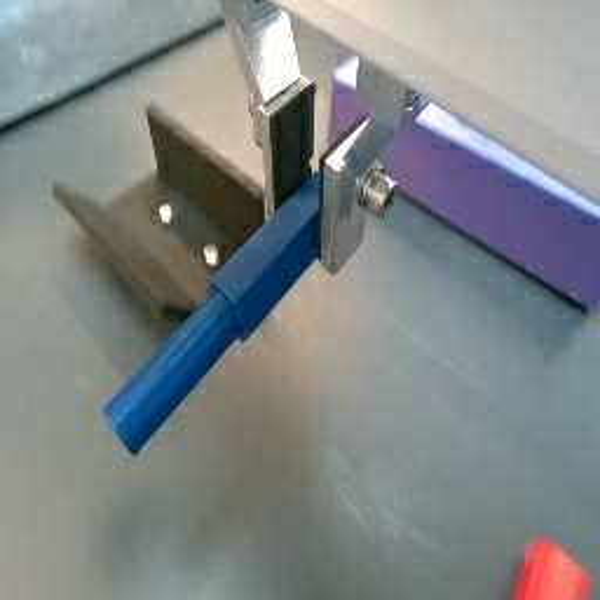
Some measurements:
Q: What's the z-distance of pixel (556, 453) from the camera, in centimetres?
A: 20.5
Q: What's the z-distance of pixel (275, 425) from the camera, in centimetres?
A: 20.8
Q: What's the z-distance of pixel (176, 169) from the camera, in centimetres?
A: 28.6
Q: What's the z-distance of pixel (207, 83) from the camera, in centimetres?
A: 39.9
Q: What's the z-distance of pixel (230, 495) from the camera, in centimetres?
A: 18.8
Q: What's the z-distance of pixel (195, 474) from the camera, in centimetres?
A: 19.3
